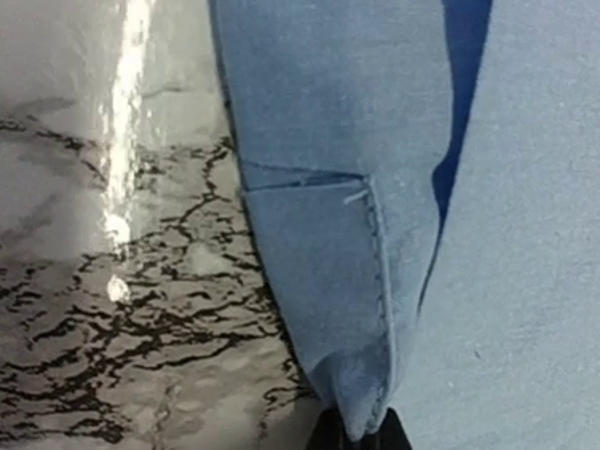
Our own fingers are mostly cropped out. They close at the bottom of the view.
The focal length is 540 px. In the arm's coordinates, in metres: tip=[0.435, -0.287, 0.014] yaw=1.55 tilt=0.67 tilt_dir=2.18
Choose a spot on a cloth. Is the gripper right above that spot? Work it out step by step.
Cloth: at (527, 131)
Spot straight below the gripper: (347, 420)
Error right in the picture ~ 0.047 m
Error up in the picture ~ 0.056 m
Picture right, in the arm's axes = (cos(yaw), sin(yaw)) = (cos(1.55), sin(1.55)) = (0.021, 1.000)
Picture up, in the arm's axes = (-sin(yaw), cos(yaw)) = (-1.000, 0.021)
Move = error right * picture right + error up * picture up = 0.047 * (0.021, 1.000) + 0.056 * (-1.000, 0.021) = (-0.055, 0.048) m
Goal = tip + move = (0.435, -0.287) + (-0.055, 0.048) = (0.380, -0.239) m
Distance to move = sqrt((-0.055)**2 + 0.048**2) = 0.073 m
Lined up (within 0.02 m)? 0.073 >= 0.02, so no
